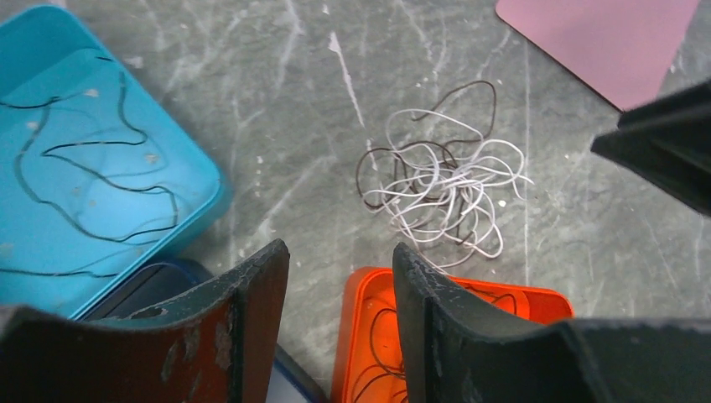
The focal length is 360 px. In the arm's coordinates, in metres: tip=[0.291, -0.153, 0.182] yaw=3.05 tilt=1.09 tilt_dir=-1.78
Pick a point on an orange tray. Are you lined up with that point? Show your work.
Orange tray: at (369, 337)
Spot straight below the gripper: (303, 259)
Error right in the image: about 0.059 m
Error up in the image: about -0.066 m
Image right, in the arm's axes = (cos(yaw), sin(yaw)) = (cos(3.05), sin(3.05)) = (-0.996, 0.091)
Image up, in the arm's axes = (-sin(yaw), cos(yaw)) = (-0.091, -0.996)
Move = error right * image right + error up * image up = 0.059 * (-0.996, 0.091) + (-0.066) * (-0.091, -0.996) = (-0.053, 0.071) m
Goal = tip + move = (0.291, -0.153) + (-0.053, 0.071) = (0.238, -0.082) m
Distance to move = sqrt((-0.053)^2 + 0.071^2) = 0.089 m
Lined up (within 0.02 m)? 0.089 >= 0.02, so no
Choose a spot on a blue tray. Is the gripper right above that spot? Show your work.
Blue tray: at (116, 191)
Spot straight below the gripper: (303, 259)
Error right in the image: about -0.153 m
Error up in the image: about 0.051 m
Image right, in the arm's axes = (cos(yaw), sin(yaw)) = (cos(3.05), sin(3.05)) = (-0.996, 0.091)
Image up, in the arm's axes = (-sin(yaw), cos(yaw)) = (-0.091, -0.996)
Move = error right * image right + error up * image up = -0.153 * (-0.996, 0.091) + 0.051 * (-0.091, -0.996) = (0.148, -0.065) m
Goal = tip + move = (0.291, -0.153) + (0.148, -0.065) = (0.439, -0.218) m
Distance to move = sqrt(0.148^2 + (-0.065)^2) = 0.162 m
Lined up (within 0.02 m)? 0.162 >= 0.02, so no
